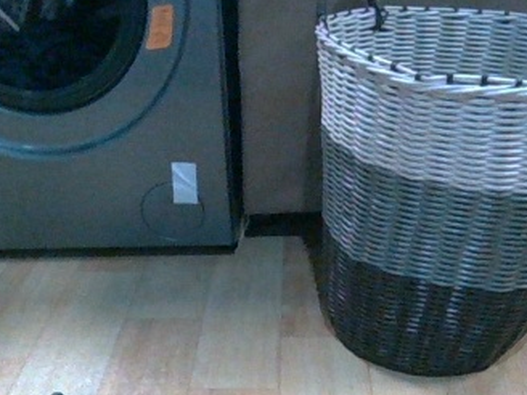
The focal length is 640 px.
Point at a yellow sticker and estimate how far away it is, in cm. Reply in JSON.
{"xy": [161, 24], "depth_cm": 90.3}
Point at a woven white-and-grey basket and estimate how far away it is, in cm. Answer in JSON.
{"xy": [482, 129], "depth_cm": 68.6}
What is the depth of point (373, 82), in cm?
72.3
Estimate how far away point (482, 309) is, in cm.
81.0
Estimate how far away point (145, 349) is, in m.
0.968
